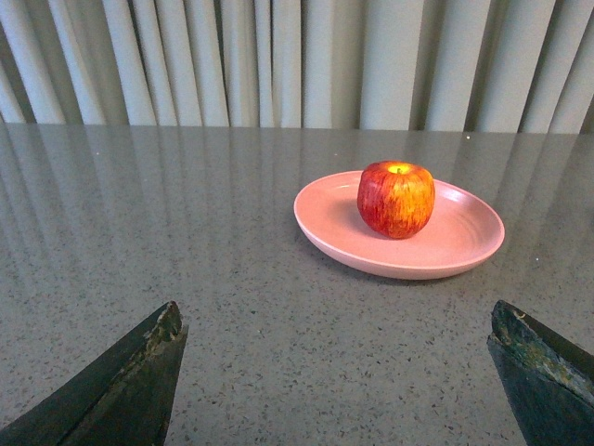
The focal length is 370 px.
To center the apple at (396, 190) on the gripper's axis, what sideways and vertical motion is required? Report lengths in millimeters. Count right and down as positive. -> [77, 61]
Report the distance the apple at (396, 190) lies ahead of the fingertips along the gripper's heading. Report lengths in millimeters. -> 214
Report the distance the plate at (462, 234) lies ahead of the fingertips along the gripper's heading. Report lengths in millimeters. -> 226
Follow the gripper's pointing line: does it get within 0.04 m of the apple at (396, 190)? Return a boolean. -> false
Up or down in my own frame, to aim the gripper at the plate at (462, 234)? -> down
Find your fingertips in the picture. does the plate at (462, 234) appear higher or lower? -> higher
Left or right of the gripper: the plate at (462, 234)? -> right
